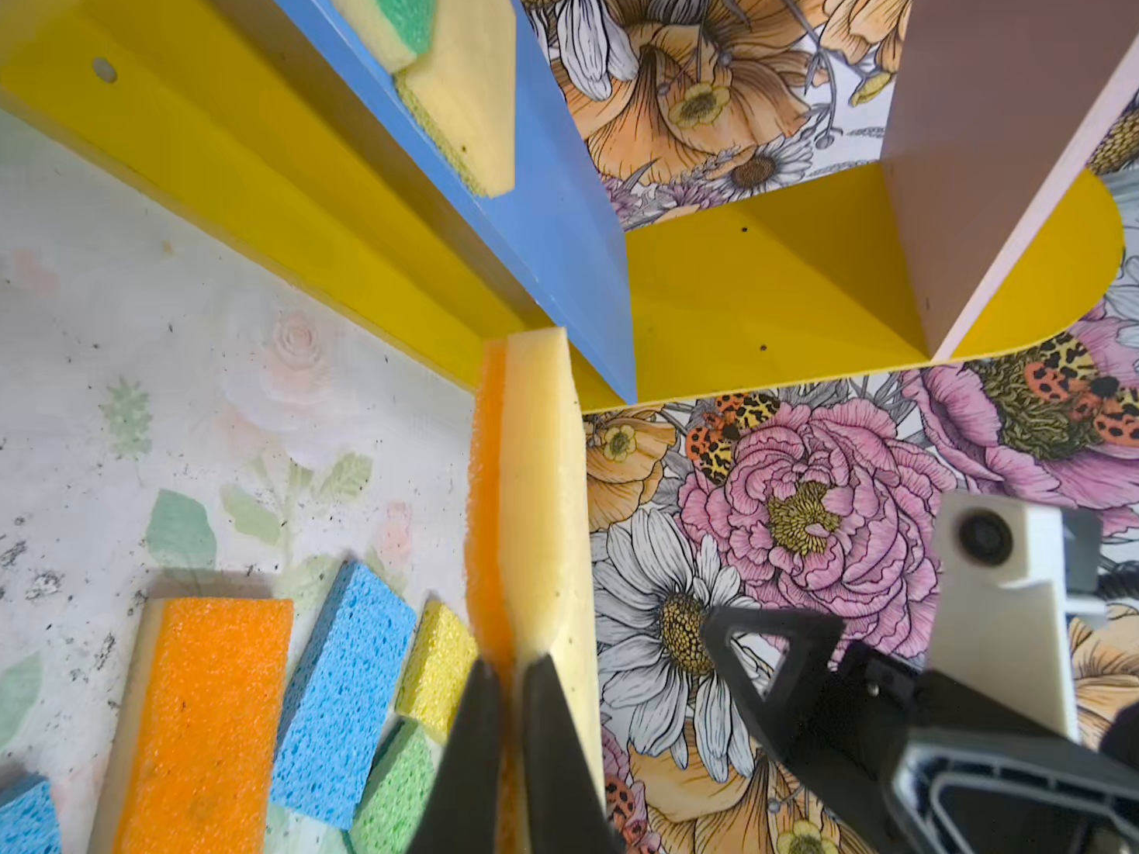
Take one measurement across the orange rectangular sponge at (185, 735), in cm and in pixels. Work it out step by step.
True size ≈ 7.0 cm
Edge pixels: (118, 727), (274, 747)
Size in pixels = √((274 - 118)² + (747 - 727)²) = 157 px
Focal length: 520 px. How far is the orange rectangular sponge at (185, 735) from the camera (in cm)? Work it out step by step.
Distance = focal length · true size / size in pixels = 520 · 7.0 / 157 = 23.2 cm
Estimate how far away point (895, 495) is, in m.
0.70
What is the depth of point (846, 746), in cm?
22.9
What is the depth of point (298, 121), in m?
0.34
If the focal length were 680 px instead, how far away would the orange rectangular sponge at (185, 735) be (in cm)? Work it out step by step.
Distance = focal length · true size / size in pixels = 680 · 7.0 / 157 = 30.3 cm
